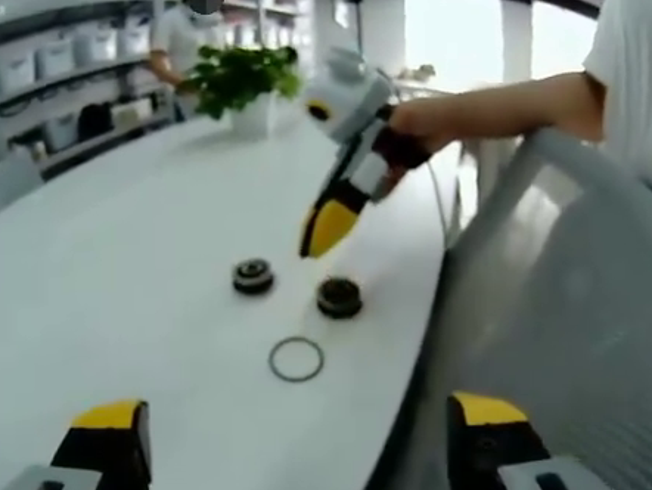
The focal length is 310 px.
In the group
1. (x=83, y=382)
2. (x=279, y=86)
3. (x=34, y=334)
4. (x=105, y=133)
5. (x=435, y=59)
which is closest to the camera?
(x=83, y=382)

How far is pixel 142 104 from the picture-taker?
2.16 m

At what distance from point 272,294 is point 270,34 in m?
4.04

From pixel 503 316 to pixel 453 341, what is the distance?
2.10 inches

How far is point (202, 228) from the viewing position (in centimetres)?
42.1

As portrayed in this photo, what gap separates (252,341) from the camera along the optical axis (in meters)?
0.26

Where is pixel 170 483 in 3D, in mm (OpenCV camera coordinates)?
(-97, 156, 142)

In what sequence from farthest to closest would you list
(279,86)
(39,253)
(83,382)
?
(279,86)
(39,253)
(83,382)

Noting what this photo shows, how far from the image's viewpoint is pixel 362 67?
9.85 inches

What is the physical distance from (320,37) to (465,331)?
214.70 inches

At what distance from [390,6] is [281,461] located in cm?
562.7

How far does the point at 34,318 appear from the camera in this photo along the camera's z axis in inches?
9.91

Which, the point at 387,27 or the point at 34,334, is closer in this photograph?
the point at 34,334

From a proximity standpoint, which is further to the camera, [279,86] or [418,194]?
[279,86]

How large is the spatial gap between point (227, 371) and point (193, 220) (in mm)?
283

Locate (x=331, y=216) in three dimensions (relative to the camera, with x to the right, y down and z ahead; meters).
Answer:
(0.004, -0.023, 0.256)

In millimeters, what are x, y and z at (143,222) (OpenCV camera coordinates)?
(-292, -40, 445)

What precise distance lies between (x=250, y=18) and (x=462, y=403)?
4.03 metres

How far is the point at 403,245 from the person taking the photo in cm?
38.0

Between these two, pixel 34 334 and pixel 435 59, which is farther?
pixel 435 59

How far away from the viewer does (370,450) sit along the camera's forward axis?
0.17m

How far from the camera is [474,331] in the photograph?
243 millimetres

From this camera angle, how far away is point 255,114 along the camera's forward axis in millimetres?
859
